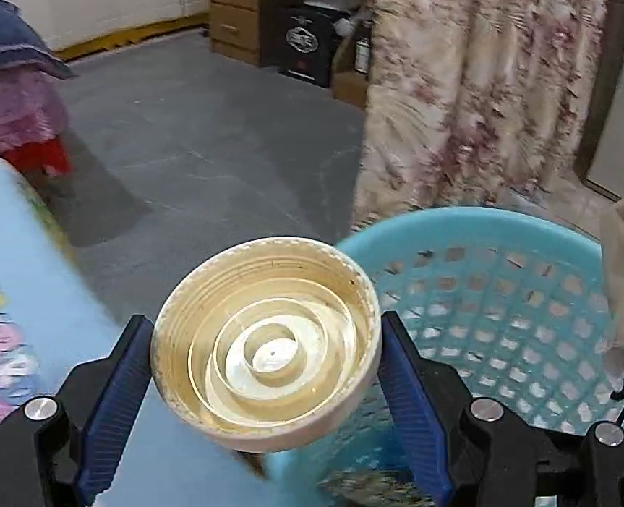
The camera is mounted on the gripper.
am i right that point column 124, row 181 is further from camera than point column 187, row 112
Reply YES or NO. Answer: NO
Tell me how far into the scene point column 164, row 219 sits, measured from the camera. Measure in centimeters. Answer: 105.4 centimeters
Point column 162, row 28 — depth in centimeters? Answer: 224.6 centimeters
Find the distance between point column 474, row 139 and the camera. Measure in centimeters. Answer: 76.9 centimeters
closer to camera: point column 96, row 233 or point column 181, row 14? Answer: Point column 96, row 233
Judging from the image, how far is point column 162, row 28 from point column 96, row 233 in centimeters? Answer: 180.4 centimeters
